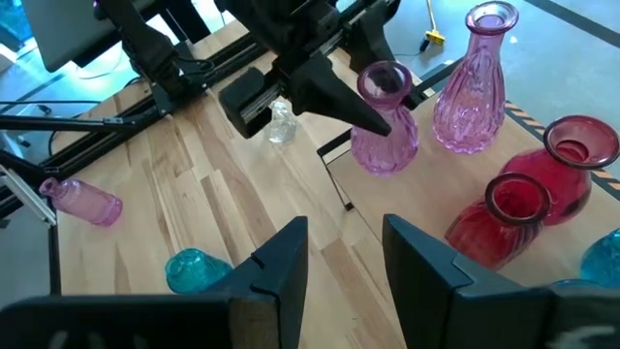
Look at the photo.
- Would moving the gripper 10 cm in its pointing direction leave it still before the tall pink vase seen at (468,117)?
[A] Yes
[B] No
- [A]
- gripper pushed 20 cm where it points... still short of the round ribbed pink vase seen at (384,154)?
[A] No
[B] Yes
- [A]
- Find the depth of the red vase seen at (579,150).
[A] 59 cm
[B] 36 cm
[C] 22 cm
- [C]
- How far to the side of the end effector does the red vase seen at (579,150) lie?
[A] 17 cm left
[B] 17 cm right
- [B]
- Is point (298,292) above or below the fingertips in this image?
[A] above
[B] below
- [B]
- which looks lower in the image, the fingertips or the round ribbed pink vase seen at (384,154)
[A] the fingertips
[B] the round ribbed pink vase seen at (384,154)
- [A]
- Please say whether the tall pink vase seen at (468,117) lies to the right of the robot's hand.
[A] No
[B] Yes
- [B]
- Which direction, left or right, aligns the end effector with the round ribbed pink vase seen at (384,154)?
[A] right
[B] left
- [A]
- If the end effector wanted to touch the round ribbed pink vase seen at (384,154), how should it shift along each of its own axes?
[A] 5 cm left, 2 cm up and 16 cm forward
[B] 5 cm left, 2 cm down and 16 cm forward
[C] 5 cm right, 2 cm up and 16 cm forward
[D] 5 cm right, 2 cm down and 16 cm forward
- [D]
